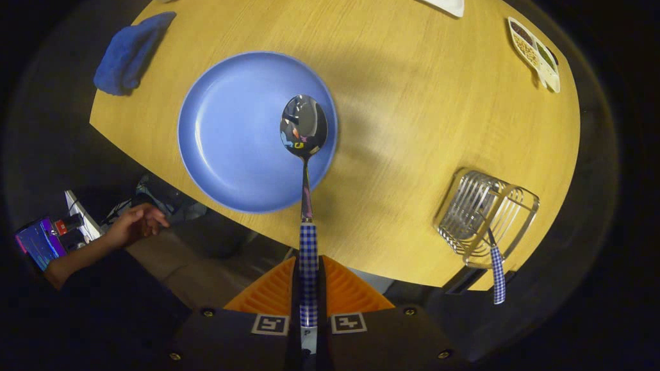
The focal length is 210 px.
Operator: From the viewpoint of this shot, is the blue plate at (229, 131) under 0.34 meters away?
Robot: yes
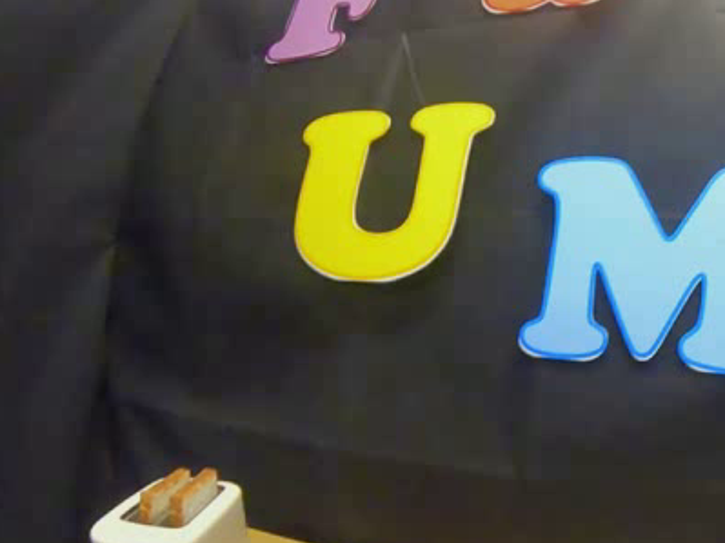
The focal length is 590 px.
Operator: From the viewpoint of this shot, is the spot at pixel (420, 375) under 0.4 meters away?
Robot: no
